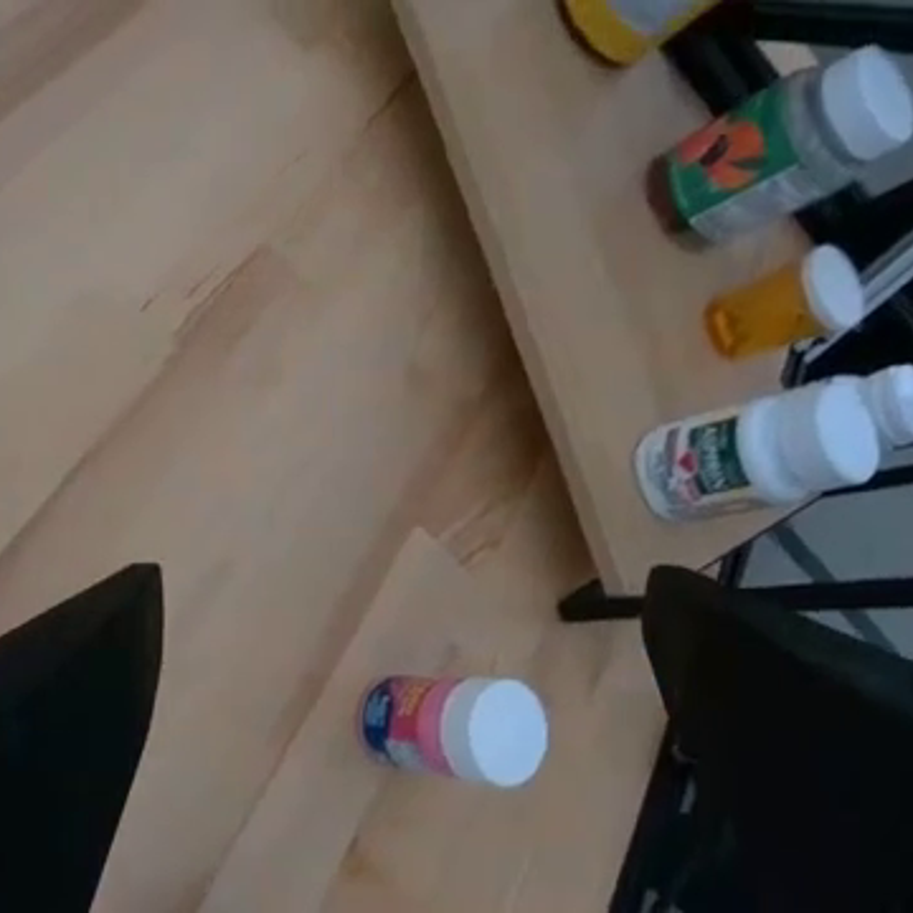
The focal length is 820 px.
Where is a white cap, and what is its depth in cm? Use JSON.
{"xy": [871, 110], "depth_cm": 37.6}
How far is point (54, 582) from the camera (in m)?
0.305
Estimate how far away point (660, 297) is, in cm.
45.6
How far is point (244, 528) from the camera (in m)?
0.349
